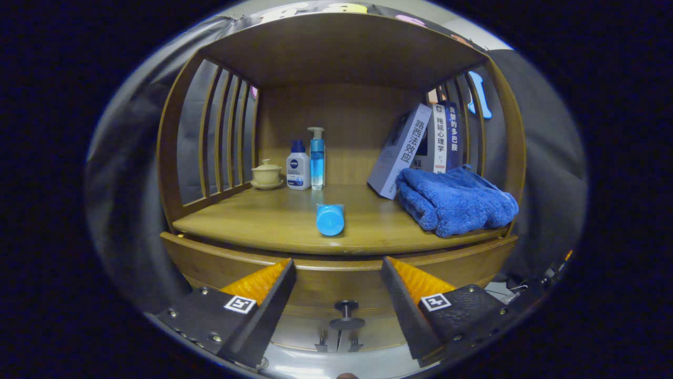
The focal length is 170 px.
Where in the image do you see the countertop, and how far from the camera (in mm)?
(274, 221), 220 mm

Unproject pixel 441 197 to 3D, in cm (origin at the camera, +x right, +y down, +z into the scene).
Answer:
(12.1, 0.1, 18.2)

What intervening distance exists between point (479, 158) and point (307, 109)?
0.480 m

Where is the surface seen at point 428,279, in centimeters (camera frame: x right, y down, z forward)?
(6.1, 6.6, 9.5)

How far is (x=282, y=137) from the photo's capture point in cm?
48.2

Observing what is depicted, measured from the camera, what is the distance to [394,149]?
0.372 meters

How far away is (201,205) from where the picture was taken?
0.789 ft

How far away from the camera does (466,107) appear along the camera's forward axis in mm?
250

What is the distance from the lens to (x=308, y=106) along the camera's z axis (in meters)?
0.453

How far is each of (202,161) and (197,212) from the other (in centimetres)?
11.0

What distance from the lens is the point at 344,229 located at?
0.208 metres

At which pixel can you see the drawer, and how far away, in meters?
(336,279), 0.141 meters

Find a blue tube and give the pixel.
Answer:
(330, 219)

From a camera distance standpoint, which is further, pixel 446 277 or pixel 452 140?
pixel 452 140

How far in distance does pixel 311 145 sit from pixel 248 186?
21.5 centimetres

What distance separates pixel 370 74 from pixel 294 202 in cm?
43.6

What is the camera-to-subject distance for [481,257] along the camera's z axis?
5.65 inches

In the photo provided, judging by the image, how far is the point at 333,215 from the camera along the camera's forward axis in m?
0.179

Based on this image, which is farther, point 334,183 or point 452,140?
point 334,183

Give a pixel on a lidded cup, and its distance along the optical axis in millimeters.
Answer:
(267, 173), 406 millimeters

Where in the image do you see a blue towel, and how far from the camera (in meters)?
(455, 200), 0.172 meters

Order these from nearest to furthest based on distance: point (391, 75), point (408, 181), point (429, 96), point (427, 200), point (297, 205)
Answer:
1. point (427, 200)
2. point (408, 181)
3. point (297, 205)
4. point (391, 75)
5. point (429, 96)
